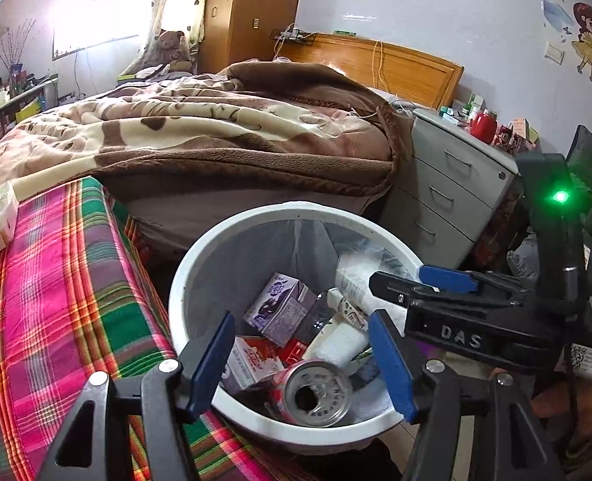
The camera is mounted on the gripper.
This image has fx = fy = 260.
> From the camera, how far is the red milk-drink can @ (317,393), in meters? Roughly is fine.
about 0.15 m
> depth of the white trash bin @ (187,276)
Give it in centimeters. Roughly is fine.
about 20 cm
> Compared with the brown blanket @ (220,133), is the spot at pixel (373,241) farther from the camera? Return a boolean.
false
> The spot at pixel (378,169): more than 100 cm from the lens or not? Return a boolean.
false
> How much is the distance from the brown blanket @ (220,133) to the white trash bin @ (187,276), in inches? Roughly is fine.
about 18 in
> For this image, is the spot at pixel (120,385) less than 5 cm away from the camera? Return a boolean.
false
